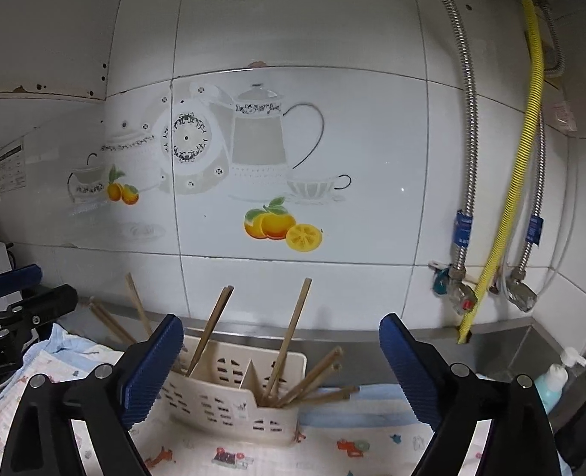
range to the glossy white tiled wall at x=366, y=147 (mm):
298
foreground pick, the spot at pixel x=275, y=293 vs the spot at pixel x=220, y=348:
spot at pixel x=220, y=348
Euclidean distance the glossy white tiled wall at x=366, y=147 to the spot at pixel x=275, y=293 (mm):
230
